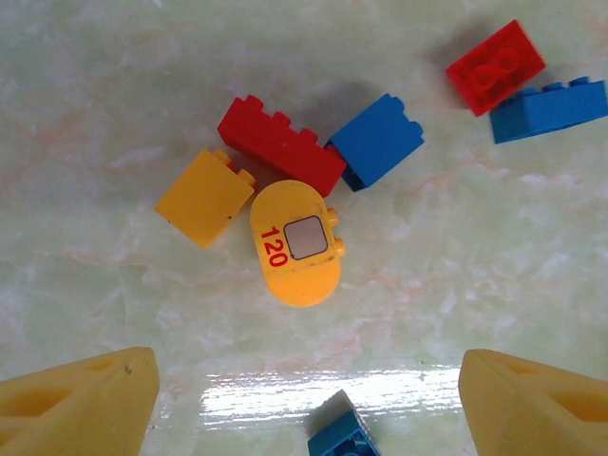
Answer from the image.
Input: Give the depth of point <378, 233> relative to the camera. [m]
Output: 0.220
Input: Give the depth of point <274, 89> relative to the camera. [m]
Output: 0.213
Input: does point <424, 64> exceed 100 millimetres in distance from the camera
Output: Yes
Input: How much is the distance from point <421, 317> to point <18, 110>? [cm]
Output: 25.5
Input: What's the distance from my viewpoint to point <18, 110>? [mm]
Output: 200
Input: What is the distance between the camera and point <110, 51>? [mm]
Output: 204
